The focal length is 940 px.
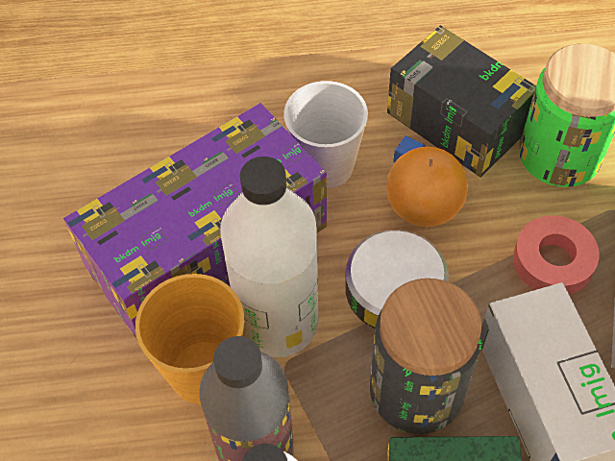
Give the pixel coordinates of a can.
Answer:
(388, 269)

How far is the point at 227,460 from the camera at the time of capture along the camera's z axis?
68.4 centimetres

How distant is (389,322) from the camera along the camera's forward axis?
0.649 metres

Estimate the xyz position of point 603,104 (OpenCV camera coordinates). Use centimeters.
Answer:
(24.0, -10.2, 76.1)

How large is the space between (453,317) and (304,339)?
159mm

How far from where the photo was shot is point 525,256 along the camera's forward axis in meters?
0.799

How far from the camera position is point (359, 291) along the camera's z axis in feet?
2.515

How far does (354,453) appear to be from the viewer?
732 millimetres

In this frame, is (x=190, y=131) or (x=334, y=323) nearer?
(x=334, y=323)

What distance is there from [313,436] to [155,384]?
0.136 metres

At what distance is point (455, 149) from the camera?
0.866 meters

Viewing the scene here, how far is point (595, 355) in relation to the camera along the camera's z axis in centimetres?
69.8

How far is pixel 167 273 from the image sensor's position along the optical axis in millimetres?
724

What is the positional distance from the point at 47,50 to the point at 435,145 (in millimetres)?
1250

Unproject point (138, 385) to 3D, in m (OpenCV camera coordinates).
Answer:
(-0.137, 0.126, 0.767)

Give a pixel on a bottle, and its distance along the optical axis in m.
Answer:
(245,400), 0.604 m

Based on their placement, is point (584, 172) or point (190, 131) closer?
point (584, 172)

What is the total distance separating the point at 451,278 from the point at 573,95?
0.183 metres

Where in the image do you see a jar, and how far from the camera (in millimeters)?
(424,354), 635 millimeters
